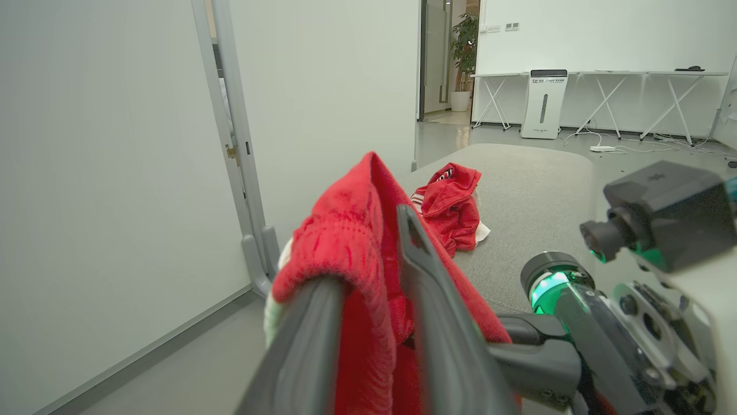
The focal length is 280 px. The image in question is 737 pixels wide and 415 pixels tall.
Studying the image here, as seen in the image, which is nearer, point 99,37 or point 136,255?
point 99,37

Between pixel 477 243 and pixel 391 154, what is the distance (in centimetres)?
88.8

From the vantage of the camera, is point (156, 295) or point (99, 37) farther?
point (156, 295)

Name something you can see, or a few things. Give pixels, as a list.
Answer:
- red fabric (345,242)

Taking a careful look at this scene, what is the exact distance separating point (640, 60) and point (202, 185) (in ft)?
12.58

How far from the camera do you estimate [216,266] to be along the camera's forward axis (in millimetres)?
759

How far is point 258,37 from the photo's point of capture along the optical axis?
0.72 metres

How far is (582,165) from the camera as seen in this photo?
0.95 metres

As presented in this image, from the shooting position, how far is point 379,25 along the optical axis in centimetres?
108.2

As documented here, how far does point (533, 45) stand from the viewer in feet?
10.18

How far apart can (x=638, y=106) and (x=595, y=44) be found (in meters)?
0.78

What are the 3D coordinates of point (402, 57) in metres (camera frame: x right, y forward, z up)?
(0.153, 1.246, 0.633)

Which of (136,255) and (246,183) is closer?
(136,255)

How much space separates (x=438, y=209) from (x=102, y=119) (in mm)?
650

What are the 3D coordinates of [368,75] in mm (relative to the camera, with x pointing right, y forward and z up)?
(0, 1090, 480)

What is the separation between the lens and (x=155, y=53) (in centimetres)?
55.8

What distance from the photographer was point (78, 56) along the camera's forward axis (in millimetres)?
465

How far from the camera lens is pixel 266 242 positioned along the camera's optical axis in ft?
2.82
